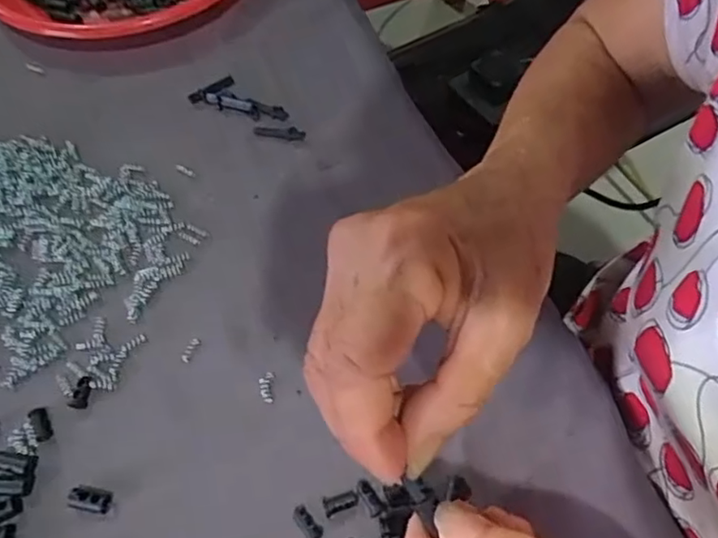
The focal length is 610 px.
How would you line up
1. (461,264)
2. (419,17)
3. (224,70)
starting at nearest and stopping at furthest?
(461,264) → (224,70) → (419,17)

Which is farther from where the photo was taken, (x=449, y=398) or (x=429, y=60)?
(x=429, y=60)

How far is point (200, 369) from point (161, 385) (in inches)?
0.85

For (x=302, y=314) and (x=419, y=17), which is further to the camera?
(x=419, y=17)

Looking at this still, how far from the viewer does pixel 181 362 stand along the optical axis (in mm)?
328

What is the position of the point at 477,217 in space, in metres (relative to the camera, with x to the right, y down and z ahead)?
(0.037, -0.016, 0.191)

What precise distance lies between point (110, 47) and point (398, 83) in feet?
0.672

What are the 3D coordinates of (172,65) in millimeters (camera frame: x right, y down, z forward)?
(-132, -145, 442)

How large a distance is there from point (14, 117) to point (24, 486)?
0.252 meters

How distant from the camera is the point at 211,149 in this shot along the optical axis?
0.402 meters

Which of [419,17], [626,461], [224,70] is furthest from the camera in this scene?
[419,17]

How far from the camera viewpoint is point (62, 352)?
0.336 m

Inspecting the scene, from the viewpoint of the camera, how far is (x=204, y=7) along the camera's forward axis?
44.0 cm

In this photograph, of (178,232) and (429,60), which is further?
(429,60)

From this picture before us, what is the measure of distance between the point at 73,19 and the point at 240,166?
0.198 m

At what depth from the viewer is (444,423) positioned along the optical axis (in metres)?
0.188

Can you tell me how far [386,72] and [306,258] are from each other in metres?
0.158

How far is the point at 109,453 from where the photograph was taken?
306mm

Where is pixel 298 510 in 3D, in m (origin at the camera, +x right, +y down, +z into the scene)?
(-0.028, 0.114, 0.285)

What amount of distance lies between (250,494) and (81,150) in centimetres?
25.1

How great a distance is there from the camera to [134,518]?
0.953 feet

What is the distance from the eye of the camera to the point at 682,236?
0.811 ft

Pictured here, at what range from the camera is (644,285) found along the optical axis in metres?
0.270
